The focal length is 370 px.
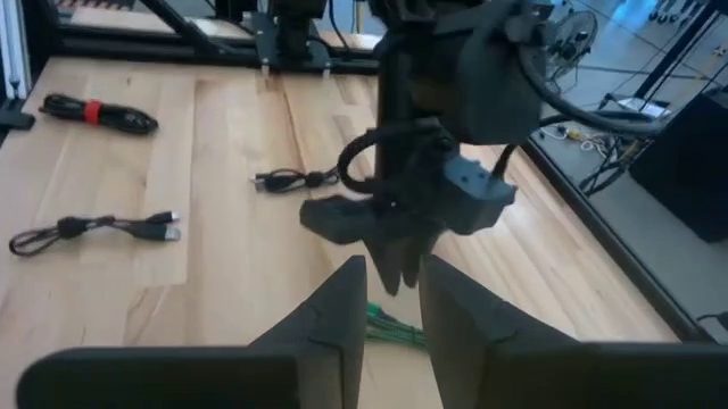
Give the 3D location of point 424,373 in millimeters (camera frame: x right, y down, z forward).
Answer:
(58, 152, 337)

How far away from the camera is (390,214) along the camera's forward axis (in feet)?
0.924

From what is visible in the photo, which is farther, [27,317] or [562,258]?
[562,258]

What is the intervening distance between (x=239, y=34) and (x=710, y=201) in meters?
2.516

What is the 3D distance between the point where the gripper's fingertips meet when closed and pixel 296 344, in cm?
5.6

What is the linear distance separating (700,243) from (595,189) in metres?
0.653

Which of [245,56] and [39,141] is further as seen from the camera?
[245,56]

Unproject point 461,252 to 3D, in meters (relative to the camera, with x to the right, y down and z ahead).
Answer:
(0.121, 0.056, 0.447)

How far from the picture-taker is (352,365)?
0.068 metres

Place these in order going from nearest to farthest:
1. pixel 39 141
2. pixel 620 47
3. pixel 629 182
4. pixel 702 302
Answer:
pixel 39 141 → pixel 702 302 → pixel 629 182 → pixel 620 47

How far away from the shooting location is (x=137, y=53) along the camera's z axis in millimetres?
570

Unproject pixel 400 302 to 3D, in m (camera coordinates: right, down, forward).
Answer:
(0.041, 0.099, 0.382)

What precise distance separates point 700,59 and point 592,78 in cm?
70.5

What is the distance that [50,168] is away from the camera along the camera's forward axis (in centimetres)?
40.3

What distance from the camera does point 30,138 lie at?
427 mm

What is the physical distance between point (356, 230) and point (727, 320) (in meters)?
0.450

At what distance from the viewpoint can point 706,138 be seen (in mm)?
1953

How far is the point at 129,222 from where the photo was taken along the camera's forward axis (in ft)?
1.203

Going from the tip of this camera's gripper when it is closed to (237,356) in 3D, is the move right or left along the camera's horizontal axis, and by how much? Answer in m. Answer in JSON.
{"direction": "left", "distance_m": 0.022}

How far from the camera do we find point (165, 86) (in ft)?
1.796

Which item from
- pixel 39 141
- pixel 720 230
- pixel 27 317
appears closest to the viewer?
pixel 27 317

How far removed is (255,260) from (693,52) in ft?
12.577

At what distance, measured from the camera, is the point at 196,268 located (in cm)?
35.8

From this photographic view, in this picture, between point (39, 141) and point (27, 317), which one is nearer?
point (27, 317)

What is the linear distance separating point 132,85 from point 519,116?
543mm

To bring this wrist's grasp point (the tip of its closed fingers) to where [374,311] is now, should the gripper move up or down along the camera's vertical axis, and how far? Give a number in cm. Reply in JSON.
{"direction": "down", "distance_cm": 8.4}

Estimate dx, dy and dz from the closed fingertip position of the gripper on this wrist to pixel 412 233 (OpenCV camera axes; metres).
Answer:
(0.030, 0.003, 0.183)
